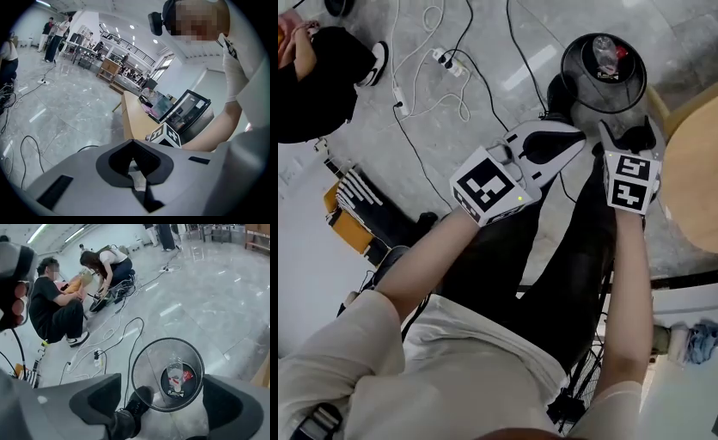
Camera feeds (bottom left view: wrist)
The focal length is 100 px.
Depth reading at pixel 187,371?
About 44.5 centimetres
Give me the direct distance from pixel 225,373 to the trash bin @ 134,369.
About 44.8 centimetres
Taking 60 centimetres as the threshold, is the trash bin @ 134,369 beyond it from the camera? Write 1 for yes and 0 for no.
0
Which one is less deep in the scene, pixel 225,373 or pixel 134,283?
Pixel 225,373
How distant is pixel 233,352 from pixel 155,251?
About 335.9 centimetres
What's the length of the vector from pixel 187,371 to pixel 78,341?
About 121.2 centimetres
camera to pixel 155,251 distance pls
About 243.8 centimetres
